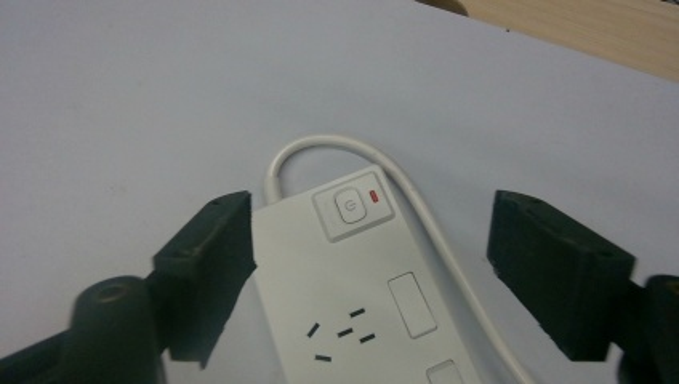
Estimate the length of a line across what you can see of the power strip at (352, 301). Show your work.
Physical size ≈ 8.3 cm
Opposite edges: (273, 331), (429, 272)
Size in pixels = √((429 - 273)² + (331 - 272)²) = 167 px
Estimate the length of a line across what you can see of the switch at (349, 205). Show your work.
Physical size ≈ 1.8 cm
Opposite edges: (343, 189), (356, 220)
Size in pixels = √((356 - 343)² + (220 - 189)²) = 34 px
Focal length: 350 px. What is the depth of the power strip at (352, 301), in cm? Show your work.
Depth = focal length × physical size / size in pixels = 350 × 8.3 / 167 = 17.4 cm
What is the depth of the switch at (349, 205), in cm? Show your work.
Depth = focal length × physical size / size in pixels = 350 × 1.8 / 34 = 18.5 cm
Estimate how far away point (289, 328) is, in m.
0.170
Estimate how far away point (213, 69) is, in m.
0.251
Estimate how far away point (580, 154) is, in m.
0.215
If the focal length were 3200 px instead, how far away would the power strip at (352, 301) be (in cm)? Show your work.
Depth = focal length × physical size / size in pixels = 3200 × 8.3 / 167 = 159.0 cm
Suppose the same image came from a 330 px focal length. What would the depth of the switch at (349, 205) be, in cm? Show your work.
Depth = focal length × physical size / size in pixels = 330 × 1.8 / 34 = 17.5 cm
